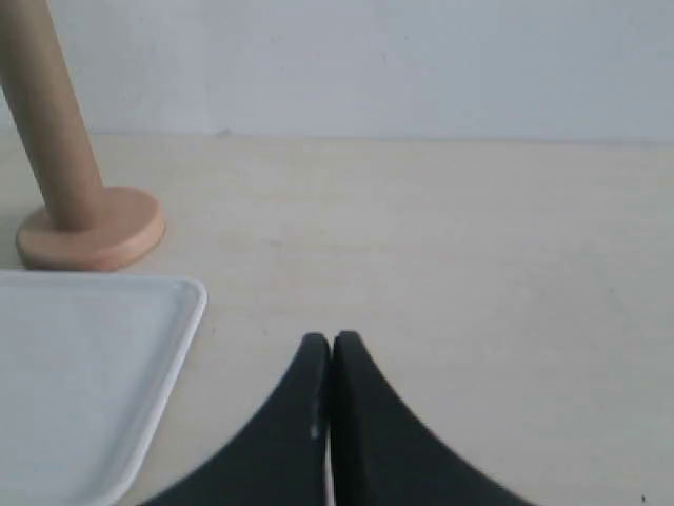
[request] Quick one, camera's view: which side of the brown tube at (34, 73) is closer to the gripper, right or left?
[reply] right
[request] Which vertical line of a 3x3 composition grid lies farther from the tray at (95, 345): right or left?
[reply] right
